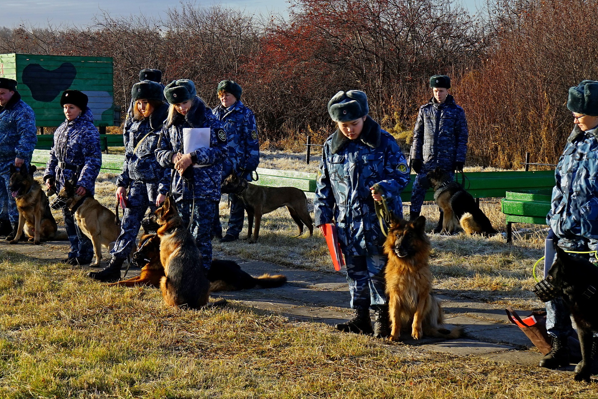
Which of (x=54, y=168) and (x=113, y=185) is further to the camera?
(x=113, y=185)

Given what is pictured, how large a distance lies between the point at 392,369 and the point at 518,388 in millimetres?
811

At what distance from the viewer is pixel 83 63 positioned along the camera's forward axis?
2288 cm

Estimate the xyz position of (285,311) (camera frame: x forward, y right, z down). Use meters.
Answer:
(6.67, -0.13, 1.00)

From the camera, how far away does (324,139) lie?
2305cm

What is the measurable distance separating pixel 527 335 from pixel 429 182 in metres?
5.02

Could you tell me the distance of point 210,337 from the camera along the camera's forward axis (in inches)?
226

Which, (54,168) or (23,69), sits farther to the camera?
(23,69)

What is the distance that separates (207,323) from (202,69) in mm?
23755

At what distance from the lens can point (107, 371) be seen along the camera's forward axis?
188 inches

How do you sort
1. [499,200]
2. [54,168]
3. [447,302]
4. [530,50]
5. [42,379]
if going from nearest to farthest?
[42,379] < [447,302] < [54,168] < [499,200] < [530,50]

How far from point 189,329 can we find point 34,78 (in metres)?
18.0

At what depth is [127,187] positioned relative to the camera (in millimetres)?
7788

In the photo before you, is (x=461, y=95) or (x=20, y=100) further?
(x=461, y=95)

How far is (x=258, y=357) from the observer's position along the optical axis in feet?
17.3

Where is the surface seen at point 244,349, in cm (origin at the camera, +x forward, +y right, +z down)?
(544, -40, 109)

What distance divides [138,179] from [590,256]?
4384 millimetres

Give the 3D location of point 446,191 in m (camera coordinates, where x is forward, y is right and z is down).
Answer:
(10.12, 1.98, -0.11)

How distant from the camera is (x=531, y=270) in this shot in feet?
26.4

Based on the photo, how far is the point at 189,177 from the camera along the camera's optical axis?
22.7ft

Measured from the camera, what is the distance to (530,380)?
4689mm

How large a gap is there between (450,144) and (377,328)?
4.82 metres

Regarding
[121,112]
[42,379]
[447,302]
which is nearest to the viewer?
[42,379]
